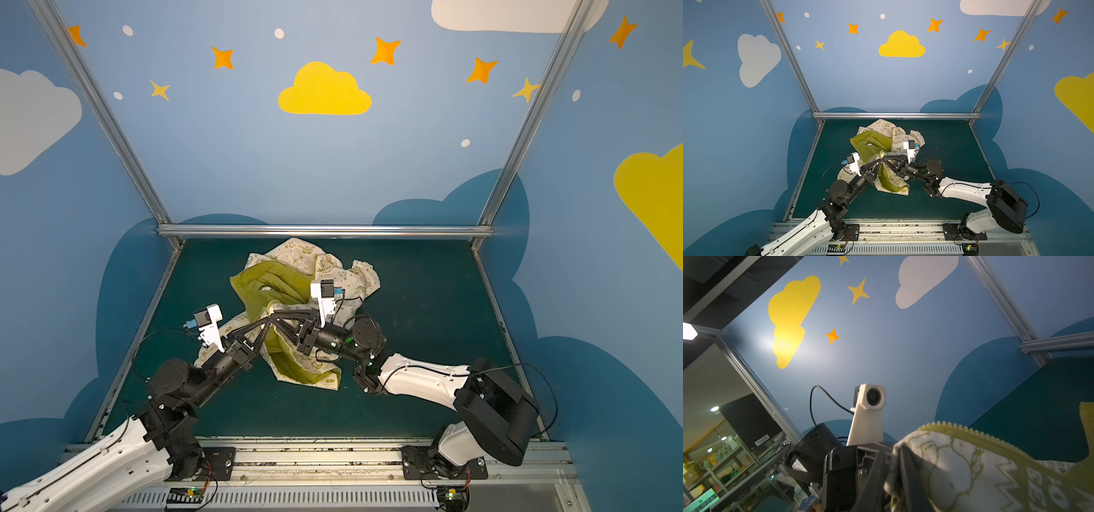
Is the gap between the fingertips and the open zipper teeth located at (972, 433) smaller than 4.1 centimetres? Return a boolean.
Answer:
false
